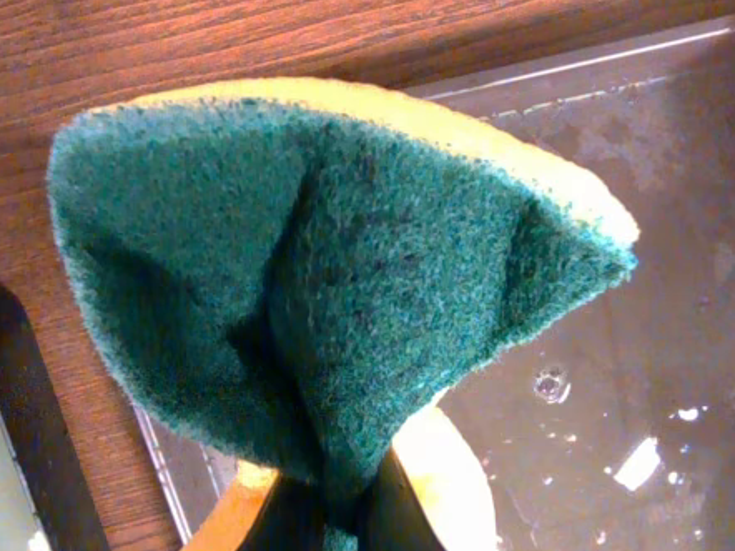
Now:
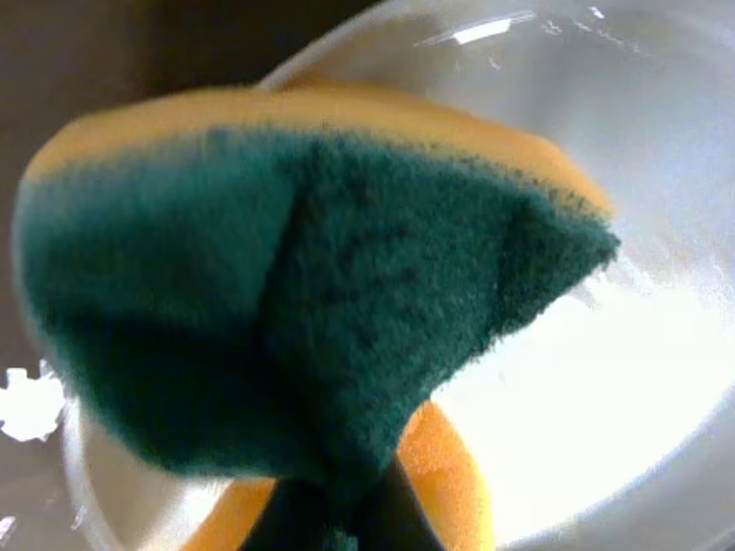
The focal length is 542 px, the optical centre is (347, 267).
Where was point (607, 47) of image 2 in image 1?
[590, 322]
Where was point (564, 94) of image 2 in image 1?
[571, 343]
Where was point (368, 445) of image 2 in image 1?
on the gripper
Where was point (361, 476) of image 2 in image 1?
on the gripper
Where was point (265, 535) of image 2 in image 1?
on the gripper
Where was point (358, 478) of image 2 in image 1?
on the gripper
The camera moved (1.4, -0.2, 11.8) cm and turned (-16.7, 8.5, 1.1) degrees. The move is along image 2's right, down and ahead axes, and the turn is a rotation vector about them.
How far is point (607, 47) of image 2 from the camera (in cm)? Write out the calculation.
Match in image 1: (590, 322)
Lens distortion: small
Without the rotation = (590, 322) rotated by (16.7, -8.5, -1.1) degrees = (501, 160)
Parallax in y = 160 - 47 = 113 px
Pixels from centre = 160 - 267 = -107 px
Depth = (focal length * move down - pixels from centre * move ahead) / parallax = (542 * (-0.2) - (-107) * 11.8) / 113 = (-108.4 - (-1262.6)) / 113 = 1154.2 / 113 = 10.2 cm
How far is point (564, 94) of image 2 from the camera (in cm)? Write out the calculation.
Match in image 1: (571, 343)
Lens distortion: small
Without the rotation = (571, 343) rotated by (16.7, -8.5, -1.1) degrees = (482, 180)
Parallax in y = 180 - 94 = 86 px
Pixels from centre = 180 - 267 = -87 px
Depth = (focal length * move down - pixels from centre * move ahead) / parallax = (542 * (-0.2) - (-87) * 11.8) / 86 = (-108.4 - (-1026.6)) / 86 = 918.2 / 86 = 10.7 cm
